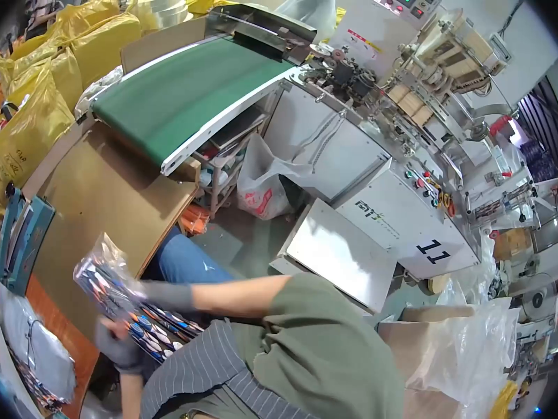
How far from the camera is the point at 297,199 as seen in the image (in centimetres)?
128.6

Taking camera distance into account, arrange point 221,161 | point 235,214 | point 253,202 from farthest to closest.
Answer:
1. point 235,214
2. point 253,202
3. point 221,161

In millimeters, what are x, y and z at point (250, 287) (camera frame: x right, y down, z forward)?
(-44, 123, 322)

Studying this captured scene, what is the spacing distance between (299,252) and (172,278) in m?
0.549

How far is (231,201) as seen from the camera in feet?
3.821

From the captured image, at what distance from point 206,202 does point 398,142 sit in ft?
3.079

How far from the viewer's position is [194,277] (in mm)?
468

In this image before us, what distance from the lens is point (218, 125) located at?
53.2cm

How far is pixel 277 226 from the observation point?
123.0cm

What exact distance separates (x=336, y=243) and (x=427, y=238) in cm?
49.6

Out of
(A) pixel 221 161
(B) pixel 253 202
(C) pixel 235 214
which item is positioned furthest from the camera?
(C) pixel 235 214

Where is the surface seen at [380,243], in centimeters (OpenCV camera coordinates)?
(54.3, 18.1, 104.0)

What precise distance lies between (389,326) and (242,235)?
109.0 cm

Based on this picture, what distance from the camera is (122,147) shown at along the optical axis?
47.9cm

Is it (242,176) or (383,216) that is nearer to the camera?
(242,176)

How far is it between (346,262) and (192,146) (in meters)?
0.819

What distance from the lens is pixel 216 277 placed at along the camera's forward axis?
0.500 meters

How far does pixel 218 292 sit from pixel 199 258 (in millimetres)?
213

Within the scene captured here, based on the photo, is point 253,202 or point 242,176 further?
point 253,202

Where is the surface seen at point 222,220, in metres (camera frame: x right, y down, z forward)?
(-0.298, 0.057, 1.109)

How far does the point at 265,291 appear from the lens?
1.034 feet

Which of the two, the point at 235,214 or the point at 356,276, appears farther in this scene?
the point at 235,214

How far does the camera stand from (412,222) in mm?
827
